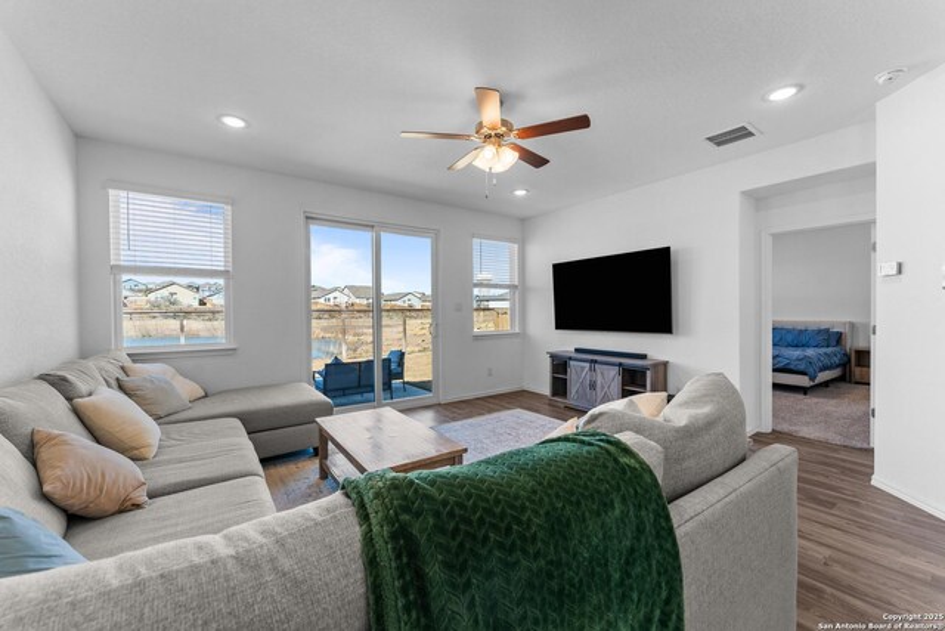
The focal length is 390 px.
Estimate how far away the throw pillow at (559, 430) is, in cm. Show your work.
Opposite edges: (542, 440), (579, 421)
True size ≈ 13.2 cm
Size in the image = √((579 - 542)² + (440 - 421)²) = 42 px
Distance from the camera = focal length × true size / size in the image = 390 × 13.2 / 42 = 122.6 cm
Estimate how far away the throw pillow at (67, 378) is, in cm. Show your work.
Opposite edges: (37, 377), (105, 384)
True size ≈ 37.8 cm
Size in the image = √((105 - 37)² + (384 - 377)²) = 68 px
Distance from the camera = focal length × true size / size in the image = 390 × 37.8 / 68 = 216.8 cm
